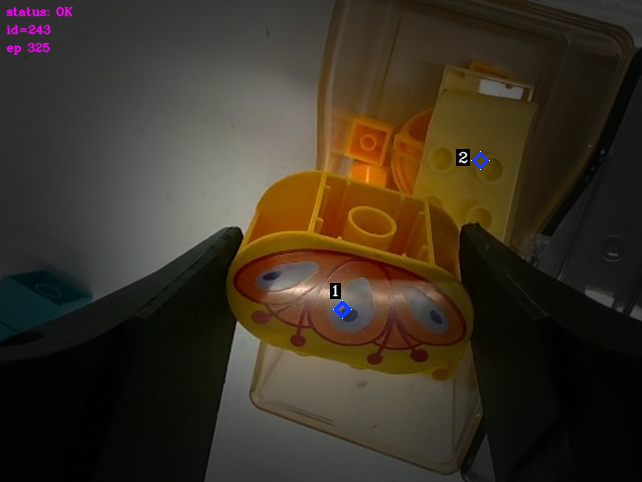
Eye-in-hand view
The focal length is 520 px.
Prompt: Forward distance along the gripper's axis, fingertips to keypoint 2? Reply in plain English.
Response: About 2.5 centimeters, forward only.

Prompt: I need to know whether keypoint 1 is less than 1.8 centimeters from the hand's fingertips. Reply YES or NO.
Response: NO

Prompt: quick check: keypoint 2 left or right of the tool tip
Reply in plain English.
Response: Right, that's it.

